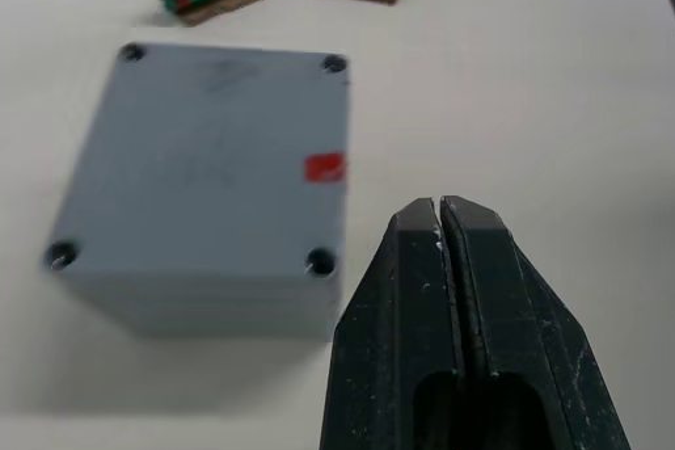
1. How wide is the lid from the gripper's point of view? Reply in plain English.
Around 69 mm across.
2. Camera-to-lid range? Reply in plain English.
Looks like 139 mm.
